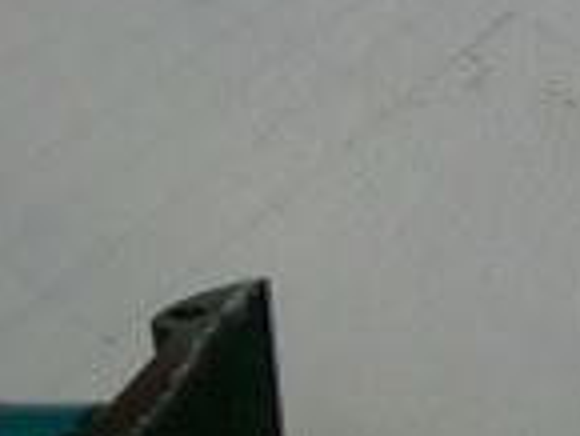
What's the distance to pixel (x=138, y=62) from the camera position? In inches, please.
10.1 inches
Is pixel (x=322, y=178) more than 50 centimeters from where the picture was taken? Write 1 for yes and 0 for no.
0
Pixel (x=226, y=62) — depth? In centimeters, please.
25.1 centimeters
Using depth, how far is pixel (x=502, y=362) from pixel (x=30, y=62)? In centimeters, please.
16.2 centimeters
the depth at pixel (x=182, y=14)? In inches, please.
10.6 inches
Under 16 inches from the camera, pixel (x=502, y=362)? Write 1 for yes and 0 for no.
1
